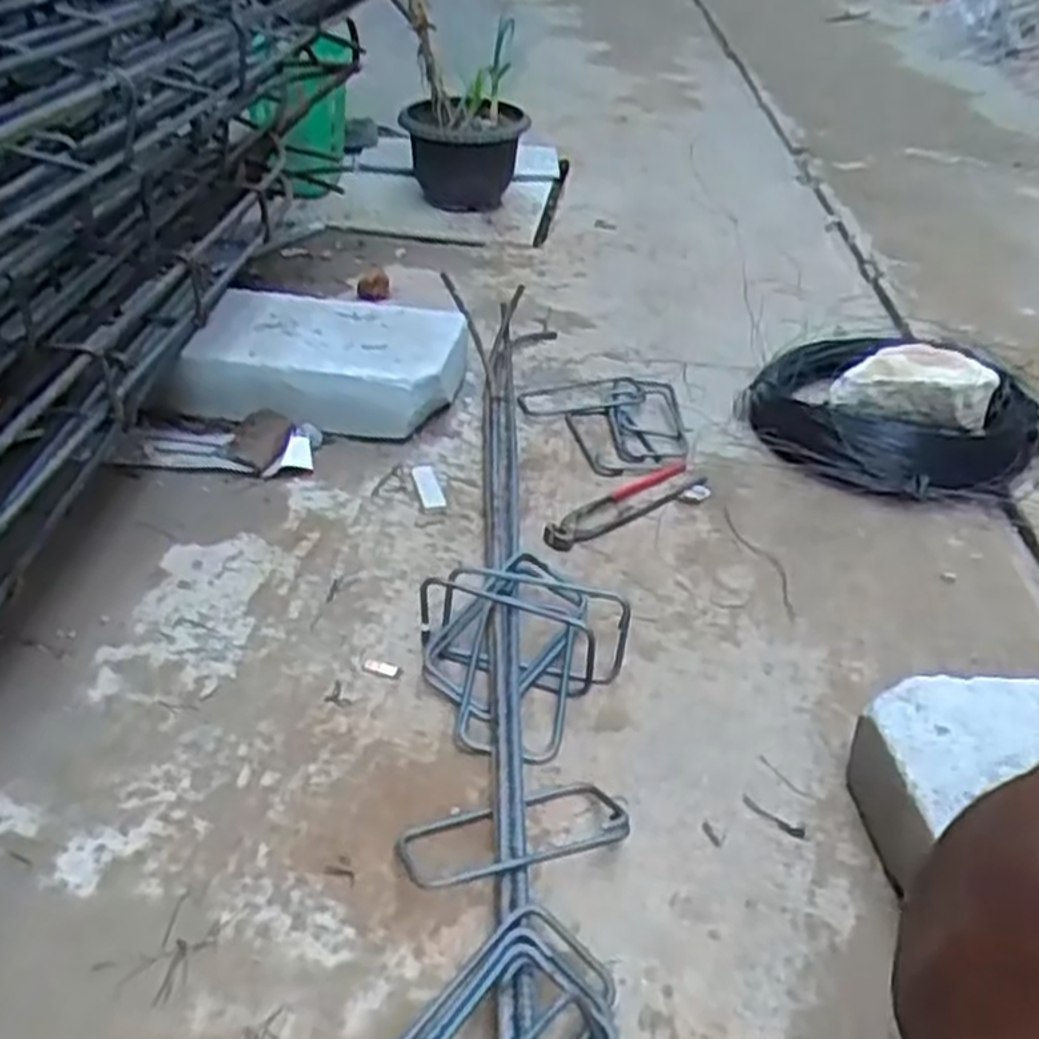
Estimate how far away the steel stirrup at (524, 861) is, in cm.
65.6
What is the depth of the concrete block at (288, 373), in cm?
113.1
